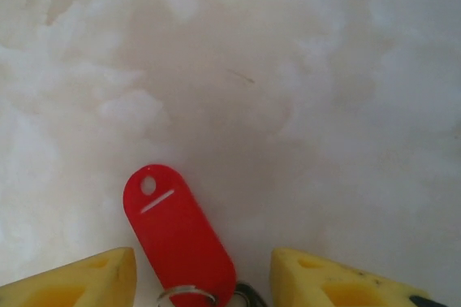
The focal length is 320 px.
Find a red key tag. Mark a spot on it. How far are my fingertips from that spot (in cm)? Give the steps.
Where the fingertips would meet: at (203, 263), depth ≈ 9.3 cm
Red key tag: at (191, 262), depth ≈ 9.3 cm
Forward = object depth − fingertip depth = 9.3 − 9.3 = 0.0 cm
Right of the fingertips ≈ -0.4 cm
Down from the fingertips ≈ 0.0 cm
Distance = √(forward² + right² + down²) = √(0.0² + (-0.4)² + 0.0²) = 0.4 cm
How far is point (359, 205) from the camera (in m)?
0.09
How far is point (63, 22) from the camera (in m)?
0.12
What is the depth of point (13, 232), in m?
0.11
